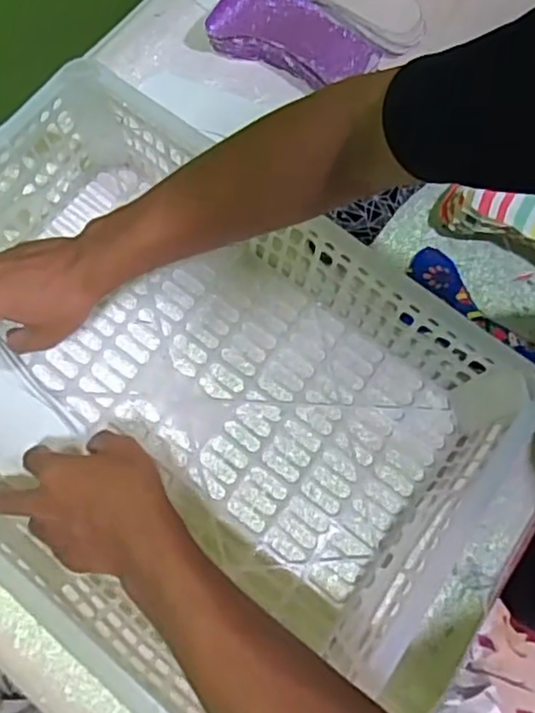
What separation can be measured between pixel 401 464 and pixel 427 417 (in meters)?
0.04

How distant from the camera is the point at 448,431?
0.60m

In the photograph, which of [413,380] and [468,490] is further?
[413,380]

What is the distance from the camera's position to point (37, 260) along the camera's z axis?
1.597 feet

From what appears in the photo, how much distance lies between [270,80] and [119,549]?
1.541 ft

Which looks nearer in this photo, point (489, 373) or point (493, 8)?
point (489, 373)

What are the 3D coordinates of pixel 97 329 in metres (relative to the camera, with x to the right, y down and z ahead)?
(-0.153, -0.027, 0.616)

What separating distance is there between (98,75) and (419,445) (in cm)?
40.5

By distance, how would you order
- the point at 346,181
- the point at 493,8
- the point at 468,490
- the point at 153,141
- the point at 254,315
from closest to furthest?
the point at 346,181 → the point at 468,490 → the point at 153,141 → the point at 254,315 → the point at 493,8

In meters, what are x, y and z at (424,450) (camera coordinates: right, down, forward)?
(0.132, 0.075, 0.598)

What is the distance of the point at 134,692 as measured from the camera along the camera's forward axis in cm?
44.3

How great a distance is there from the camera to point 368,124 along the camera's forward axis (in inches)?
14.55

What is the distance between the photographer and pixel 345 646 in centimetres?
50.8

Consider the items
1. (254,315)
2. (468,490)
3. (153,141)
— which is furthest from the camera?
(254,315)

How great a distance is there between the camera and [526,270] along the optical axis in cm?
63.3

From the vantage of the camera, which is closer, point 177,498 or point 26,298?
point 26,298

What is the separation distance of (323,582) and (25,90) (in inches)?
39.74

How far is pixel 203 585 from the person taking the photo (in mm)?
403

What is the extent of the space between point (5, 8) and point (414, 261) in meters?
0.83

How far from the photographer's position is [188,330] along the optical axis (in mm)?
617

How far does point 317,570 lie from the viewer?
22.76 inches

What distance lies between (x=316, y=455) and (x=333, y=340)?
0.10 meters

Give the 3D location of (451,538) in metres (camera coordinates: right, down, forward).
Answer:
(0.118, 0.112, 0.463)
